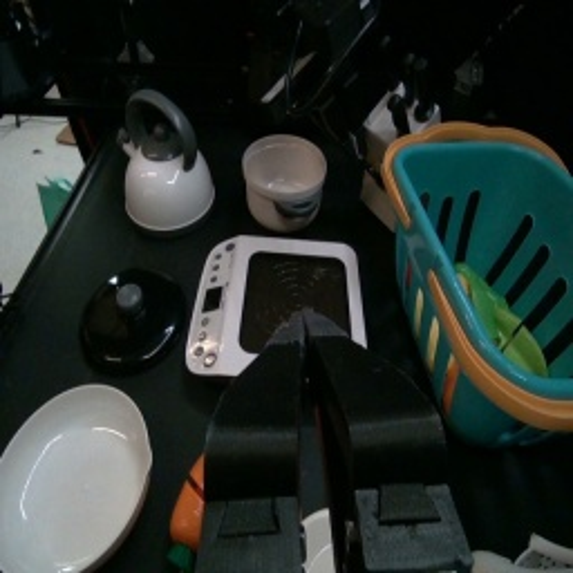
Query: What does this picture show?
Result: A black gripper hovers over a dark tabletop holding a white kettle, a cup-like container, a white-framed cooktop-like device, a black lid, a white dish and a teal basket with orange handles.
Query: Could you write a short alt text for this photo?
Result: A black robot gripper reaches over a dark table set with kitchen items and a teal basket.
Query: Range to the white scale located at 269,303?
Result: ~15.1 inches
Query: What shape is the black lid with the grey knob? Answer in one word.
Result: Round
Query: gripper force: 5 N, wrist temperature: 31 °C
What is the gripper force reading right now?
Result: 5 N
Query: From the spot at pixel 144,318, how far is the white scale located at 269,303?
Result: ~5.4 inches
